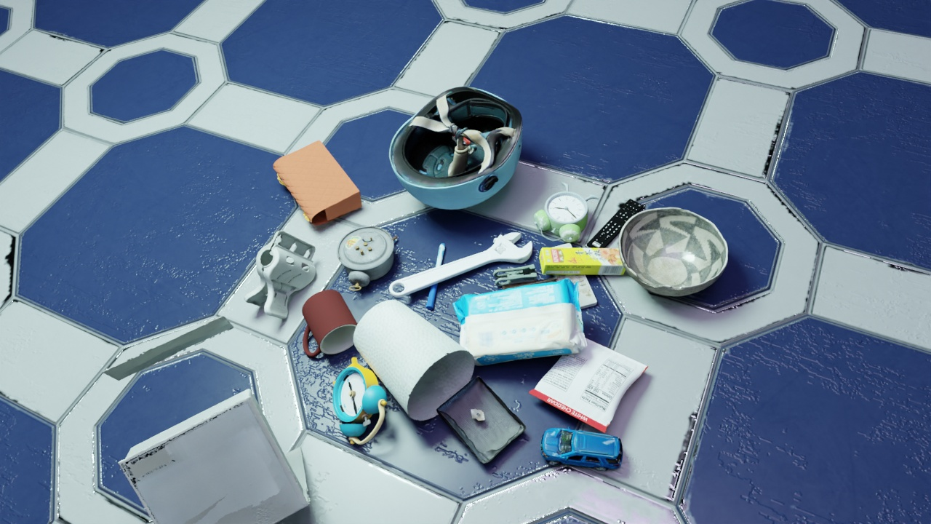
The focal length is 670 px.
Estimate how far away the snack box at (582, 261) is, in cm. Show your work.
Edge pixels: (539, 260), (623, 262)
True size across the view ≈ 14.6 cm
Size in the image = sqrt((623 - 539)^2 + (262 - 260)^2) = 84 px
Distance = focal length * true size / size in the image = 670 * 14.6 / 84 = 116.5 cm
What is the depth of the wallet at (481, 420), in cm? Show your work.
Edge pixels: (457, 392), (505, 448)
True size across the view ≈ 11.2 cm
Size in the image = sqrt((505 - 457)^2 + (448 - 392)^2) = 74 px
Distance = focal length * true size / size in the image = 670 * 11.2 / 74 = 101.4 cm
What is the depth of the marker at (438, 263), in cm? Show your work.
Edge pixels: (443, 243), (429, 310)
True size across the view ≈ 12.3 cm
Size in the image = sqrt((443 - 429)^2 + (310 - 243)^2) = 68 px
Distance = focal length * true size / size in the image = 670 * 12.3 / 68 = 121.2 cm
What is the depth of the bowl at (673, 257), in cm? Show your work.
Edge pixels: (619, 250), (727, 250)
True size across the view ≈ 18.5 cm
Size in the image = 727 - 619 = 108 px
Distance = focal length * true size / size in the image = 670 * 18.5 / 108 = 114.8 cm
